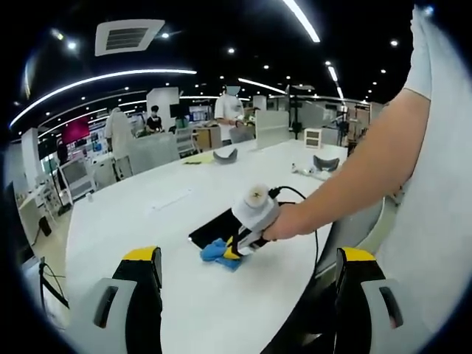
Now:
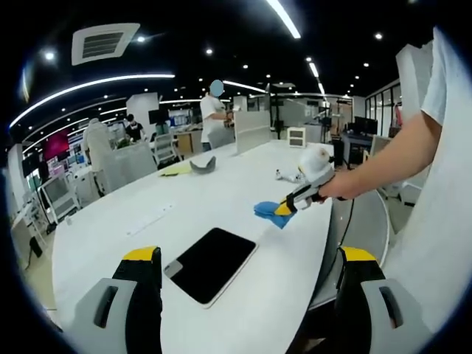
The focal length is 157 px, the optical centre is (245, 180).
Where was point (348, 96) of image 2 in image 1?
[366, 101]
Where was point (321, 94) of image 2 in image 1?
[340, 98]
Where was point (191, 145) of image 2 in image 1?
[210, 140]
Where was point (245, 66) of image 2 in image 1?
[266, 67]
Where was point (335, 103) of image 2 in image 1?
[353, 108]
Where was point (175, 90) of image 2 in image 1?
[196, 86]
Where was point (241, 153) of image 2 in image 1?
[261, 149]
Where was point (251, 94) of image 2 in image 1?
[271, 94]
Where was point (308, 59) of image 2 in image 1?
[327, 63]
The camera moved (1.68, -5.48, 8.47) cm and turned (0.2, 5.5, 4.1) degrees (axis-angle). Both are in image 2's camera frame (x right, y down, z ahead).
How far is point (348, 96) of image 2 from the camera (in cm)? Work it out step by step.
Match in image 1: (366, 101)
Lens distortion: too large to triangulate
Depth ≈ 480.5 cm
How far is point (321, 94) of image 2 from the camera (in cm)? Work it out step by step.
Match in image 1: (340, 98)
Lens distortion: too large to triangulate
Depth ≈ 525.2 cm
